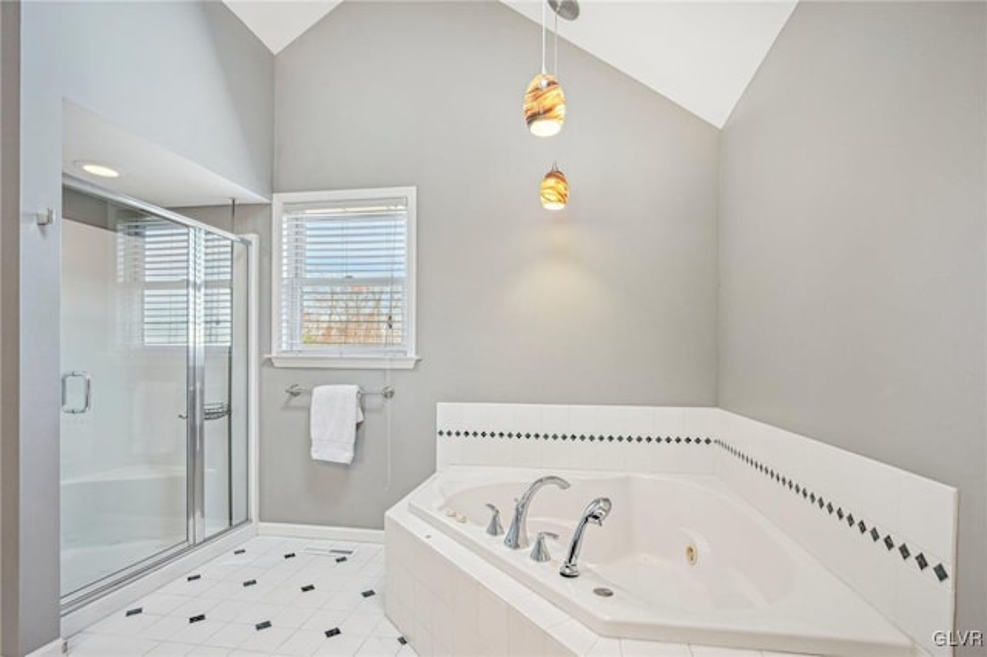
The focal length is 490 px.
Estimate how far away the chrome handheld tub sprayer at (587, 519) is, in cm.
157.6
